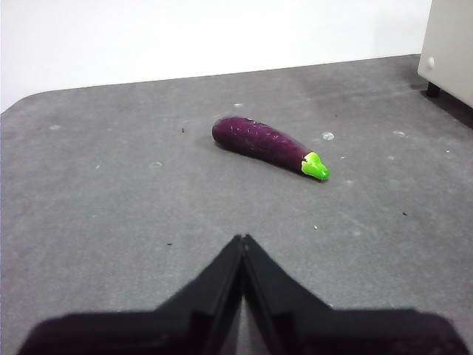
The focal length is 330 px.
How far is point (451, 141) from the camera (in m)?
0.415
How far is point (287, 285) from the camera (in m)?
0.089
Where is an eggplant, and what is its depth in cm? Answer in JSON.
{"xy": [244, 136], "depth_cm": 40.7}
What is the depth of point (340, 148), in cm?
42.3
